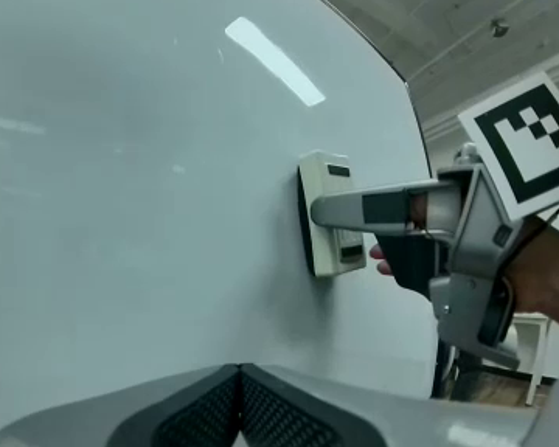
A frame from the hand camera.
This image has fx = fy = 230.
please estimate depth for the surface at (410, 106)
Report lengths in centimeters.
67.7 cm

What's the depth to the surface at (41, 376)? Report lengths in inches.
2.9 in

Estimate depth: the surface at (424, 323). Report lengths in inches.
17.2 in

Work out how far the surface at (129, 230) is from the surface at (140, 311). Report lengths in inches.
2.1 in

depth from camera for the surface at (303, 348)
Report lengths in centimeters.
21.0 cm

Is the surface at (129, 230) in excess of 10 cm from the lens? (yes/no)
Yes

